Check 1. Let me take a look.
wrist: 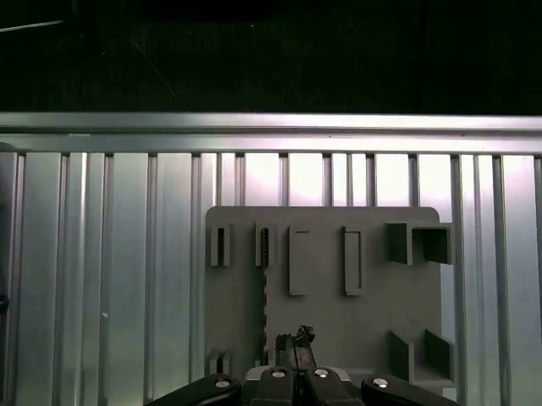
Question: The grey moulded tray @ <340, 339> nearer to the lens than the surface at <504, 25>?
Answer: Yes.

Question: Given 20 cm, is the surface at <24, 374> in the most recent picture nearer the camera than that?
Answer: No.

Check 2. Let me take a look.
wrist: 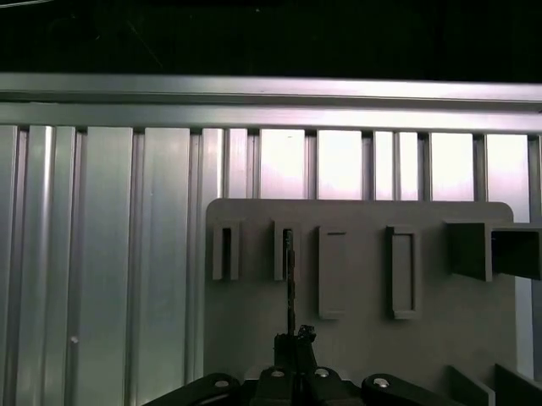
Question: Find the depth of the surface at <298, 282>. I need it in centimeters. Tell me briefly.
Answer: Roughly 22.1 cm from the viewpoint.

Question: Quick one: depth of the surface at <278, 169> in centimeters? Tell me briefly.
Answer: Approximately 23.0 cm.

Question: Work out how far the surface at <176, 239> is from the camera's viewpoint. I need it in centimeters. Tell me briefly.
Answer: I'd estimate 22.6 cm.

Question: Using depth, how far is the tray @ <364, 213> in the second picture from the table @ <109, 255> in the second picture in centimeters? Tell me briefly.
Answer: Around 17.3 cm.

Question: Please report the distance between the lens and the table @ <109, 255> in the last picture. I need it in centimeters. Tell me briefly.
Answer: 22.4 cm from the camera.

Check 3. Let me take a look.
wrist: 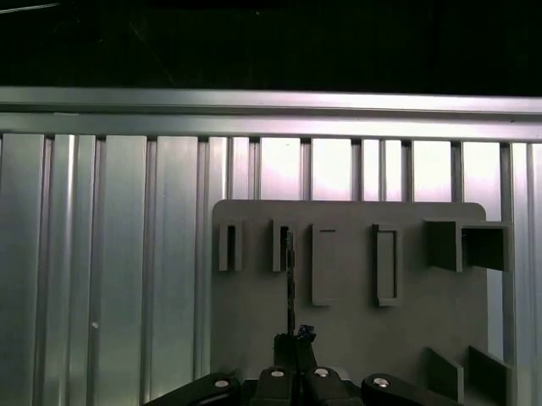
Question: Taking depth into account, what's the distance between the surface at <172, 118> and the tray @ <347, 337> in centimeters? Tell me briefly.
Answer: Somewhere around 21.3 cm.

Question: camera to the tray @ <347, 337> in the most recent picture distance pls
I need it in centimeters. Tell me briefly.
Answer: Close to 24.8 cm.

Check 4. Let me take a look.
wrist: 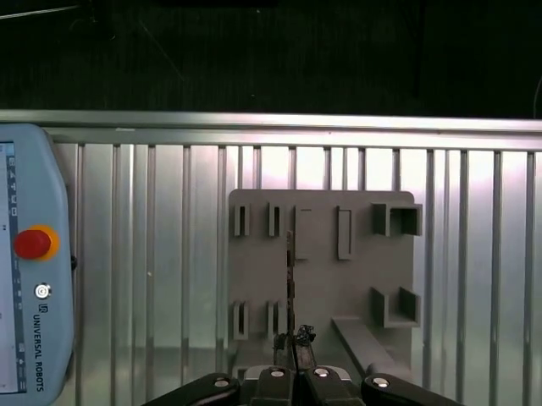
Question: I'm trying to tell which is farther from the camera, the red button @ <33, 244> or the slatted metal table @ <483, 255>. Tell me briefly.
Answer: Farther: the slatted metal table

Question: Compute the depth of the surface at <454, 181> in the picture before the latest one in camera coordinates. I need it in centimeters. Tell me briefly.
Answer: About 26.3 cm from the camera.

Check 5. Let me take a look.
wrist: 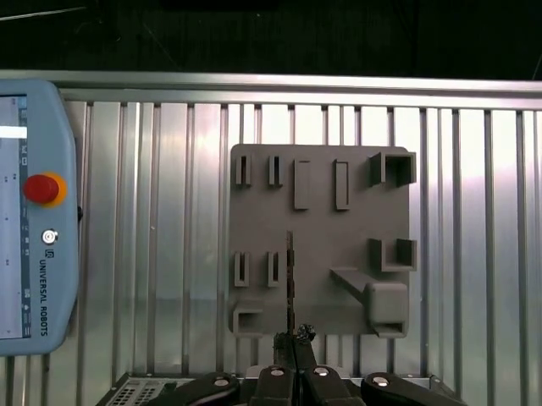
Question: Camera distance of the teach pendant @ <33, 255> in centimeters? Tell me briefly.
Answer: That's 34.8 cm.

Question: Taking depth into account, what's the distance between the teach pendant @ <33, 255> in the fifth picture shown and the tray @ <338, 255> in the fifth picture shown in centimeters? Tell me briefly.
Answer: 32.9 cm

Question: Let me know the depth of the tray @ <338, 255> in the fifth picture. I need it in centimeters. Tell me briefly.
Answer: Roughly 38.5 cm.

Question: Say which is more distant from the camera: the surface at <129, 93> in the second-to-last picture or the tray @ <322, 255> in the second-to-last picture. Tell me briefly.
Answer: It would be the surface at <129, 93> in the second-to-last picture.

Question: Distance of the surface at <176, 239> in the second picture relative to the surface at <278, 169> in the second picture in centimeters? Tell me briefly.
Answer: roughly 8.4 cm

